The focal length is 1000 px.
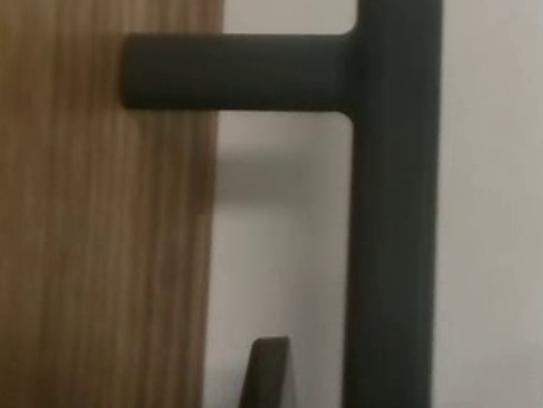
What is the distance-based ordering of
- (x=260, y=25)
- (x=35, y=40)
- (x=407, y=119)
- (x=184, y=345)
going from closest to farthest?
(x=35, y=40) → (x=407, y=119) → (x=184, y=345) → (x=260, y=25)

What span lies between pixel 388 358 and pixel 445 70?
9.4 cm

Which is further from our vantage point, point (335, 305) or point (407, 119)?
point (335, 305)

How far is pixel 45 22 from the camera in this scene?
147 millimetres

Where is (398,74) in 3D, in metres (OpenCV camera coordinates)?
(0.021, -0.021, 0.165)

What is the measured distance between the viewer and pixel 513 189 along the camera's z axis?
0.745 feet

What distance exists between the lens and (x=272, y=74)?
0.17 m

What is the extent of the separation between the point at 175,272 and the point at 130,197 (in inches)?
1.29

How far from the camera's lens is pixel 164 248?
20.3cm

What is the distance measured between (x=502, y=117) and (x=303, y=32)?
0.170ft

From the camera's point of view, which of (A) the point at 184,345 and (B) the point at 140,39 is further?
(A) the point at 184,345

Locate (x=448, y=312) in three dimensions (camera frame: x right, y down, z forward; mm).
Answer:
(40, 25, 228)

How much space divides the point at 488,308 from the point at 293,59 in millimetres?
86

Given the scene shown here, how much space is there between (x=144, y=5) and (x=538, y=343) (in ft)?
0.37

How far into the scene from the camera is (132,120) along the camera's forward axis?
7.21 inches

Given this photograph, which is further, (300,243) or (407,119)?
(300,243)

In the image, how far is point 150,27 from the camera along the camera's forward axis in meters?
0.19

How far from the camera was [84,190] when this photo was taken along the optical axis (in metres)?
0.16

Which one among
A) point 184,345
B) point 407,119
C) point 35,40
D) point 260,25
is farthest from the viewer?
point 260,25

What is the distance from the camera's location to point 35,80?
0.473 ft

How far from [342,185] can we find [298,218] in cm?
1.3

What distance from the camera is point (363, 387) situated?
0.16 metres

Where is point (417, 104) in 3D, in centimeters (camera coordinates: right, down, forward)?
(2.4, -1.7, 16.4)
